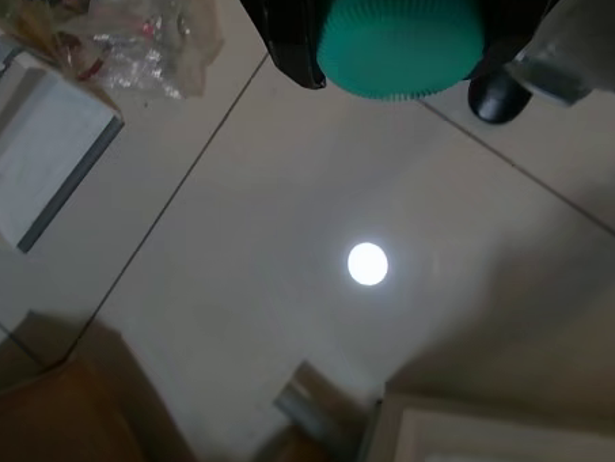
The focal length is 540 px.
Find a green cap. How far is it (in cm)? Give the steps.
Position in the image: (399, 0)
Endpoints: (322, 14), (481, 14)
Span in pixels = 481 - 322 = 159 px
Actual span: about 2.5 cm
Depth = focal length * actual span / span in pixels = 540 * 2.5 / 159 = 8.5 cm
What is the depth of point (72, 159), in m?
0.67
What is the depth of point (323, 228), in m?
0.64
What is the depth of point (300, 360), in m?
0.64
